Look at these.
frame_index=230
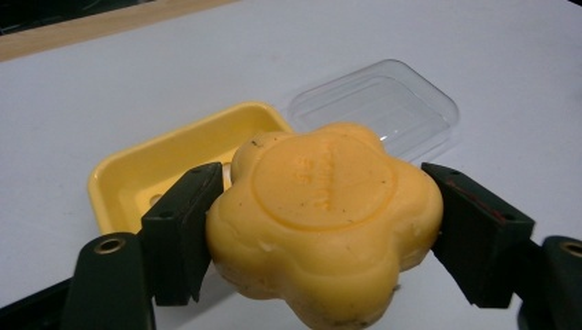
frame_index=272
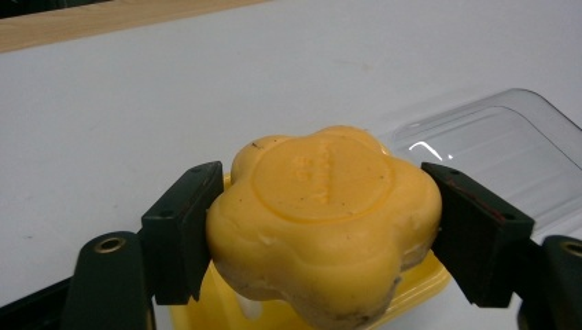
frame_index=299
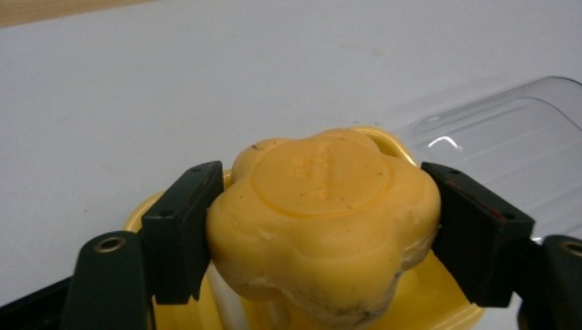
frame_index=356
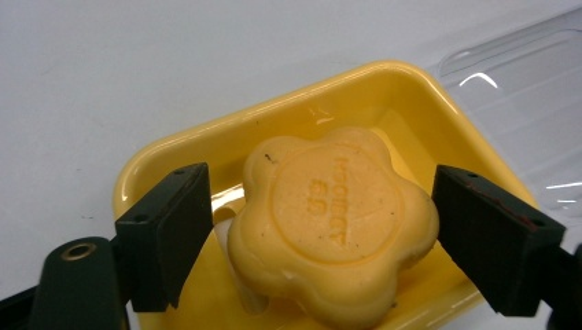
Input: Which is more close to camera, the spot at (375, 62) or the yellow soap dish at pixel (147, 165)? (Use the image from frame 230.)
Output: The yellow soap dish at pixel (147, 165)
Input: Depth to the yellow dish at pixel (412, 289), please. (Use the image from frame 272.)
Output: 0.128 metres
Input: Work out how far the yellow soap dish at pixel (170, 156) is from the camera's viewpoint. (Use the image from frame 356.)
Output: 0.106 metres
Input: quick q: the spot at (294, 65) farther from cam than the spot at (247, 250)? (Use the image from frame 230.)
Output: Yes
